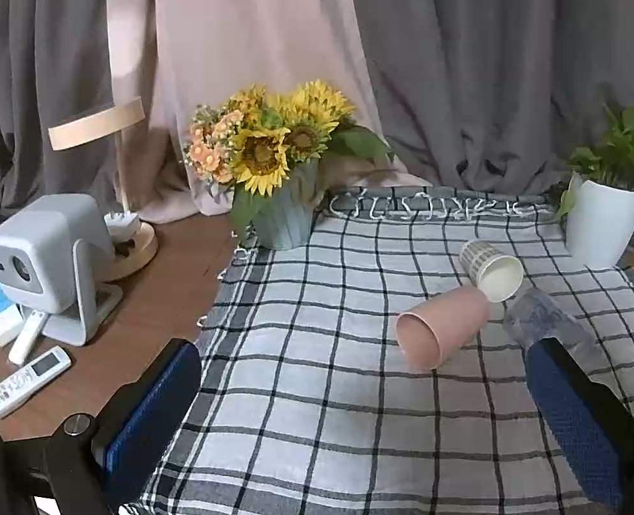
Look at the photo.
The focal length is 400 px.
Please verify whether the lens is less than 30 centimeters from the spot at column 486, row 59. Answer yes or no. No
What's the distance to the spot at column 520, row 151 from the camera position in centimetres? About 60.8 centimeters
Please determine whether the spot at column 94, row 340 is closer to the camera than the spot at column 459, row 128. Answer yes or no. Yes
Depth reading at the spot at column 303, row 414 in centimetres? About 39.3 centimeters
